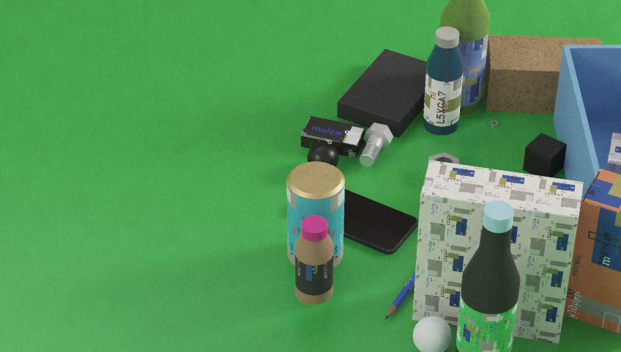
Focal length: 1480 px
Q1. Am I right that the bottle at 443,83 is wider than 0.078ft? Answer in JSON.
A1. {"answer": true}

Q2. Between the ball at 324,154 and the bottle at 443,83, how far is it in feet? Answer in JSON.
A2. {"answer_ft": 0.6}

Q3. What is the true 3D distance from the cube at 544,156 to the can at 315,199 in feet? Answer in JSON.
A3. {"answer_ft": 1.1}

